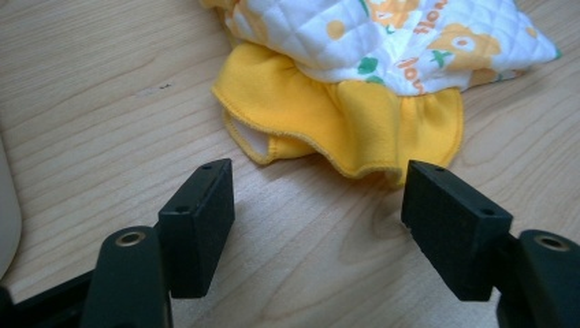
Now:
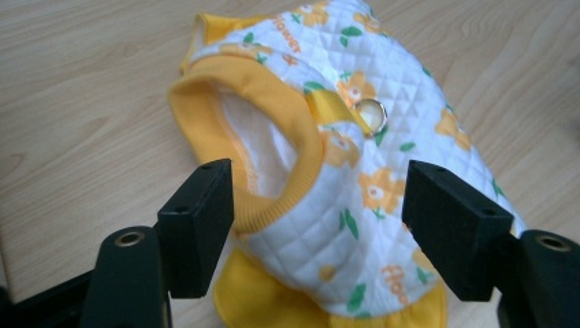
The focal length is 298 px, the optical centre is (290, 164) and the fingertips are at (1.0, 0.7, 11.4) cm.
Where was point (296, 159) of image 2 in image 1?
out of view
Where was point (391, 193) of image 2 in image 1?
[401, 12]
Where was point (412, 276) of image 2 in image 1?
[427, 59]
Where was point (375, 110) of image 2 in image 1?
out of view
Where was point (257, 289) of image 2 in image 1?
[256, 70]
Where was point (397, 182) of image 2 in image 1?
[406, 3]
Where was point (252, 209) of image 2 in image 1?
out of view
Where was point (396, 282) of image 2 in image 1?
[409, 67]
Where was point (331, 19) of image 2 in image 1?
out of view
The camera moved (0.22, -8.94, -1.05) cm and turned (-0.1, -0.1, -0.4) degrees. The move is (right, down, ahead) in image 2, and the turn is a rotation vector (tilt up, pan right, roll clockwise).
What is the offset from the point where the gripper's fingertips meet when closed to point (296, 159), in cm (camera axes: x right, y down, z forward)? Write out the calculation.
Same point in image 1: out of view, so can't triangulate
Estimated depth ≈ 11.9 cm
Right of the camera = (x - centre x) × depth / focal length = (296 - 290) × 11.9 / 298 = 0.2 cm
Down from the camera = (y - centre y) × depth / focal length = (159 - 164) × 11.9 / 298 = -0.2 cm
From the fingertips = (right, down, depth) - fingertips = (0.2, -0.2, 11.9) - (1.0, 0.7, 11.4) = (-0.8, -0.9, 0.5) cm
Is that point where the fingertips would close? maybe
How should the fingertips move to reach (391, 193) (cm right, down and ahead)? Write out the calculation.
Same point in image 1: (401, 12)
Lens distortion: small
With the camera's turn undone = (401, 12) rotated by (0.1, 0.1, 0.4) degrees = (403, 12)
Parallax in y = 12 - 193 = -181 px
Pixels from centre = 12 - 164 = -152 px
Depth = (focal length × move down - pixels from centre × move ahead) / parallax = (298 × (-8.94) - (-152) × (-1.05)) / (-181) = (-2664.12 - 159.6) / (-181) = -2823.72 / (-181) = 15.6 cm
Right of the camera = (x - centre x) × depth / focal length = (391 - 290) × 15.6 / 298 = 5.3 cm
Down from the camera = (y - centre y) × depth / focal length = (193 - 164) × 15.6 / 298 = 1.5 cm
From the fingertips = (right, down, depth) - fingertips = (5.3, 1.5, 15.6) - (1.0, 0.7, 11.4) = (4.3, 0.8, 4.2) cm
Is that point where the fingertips would close? no
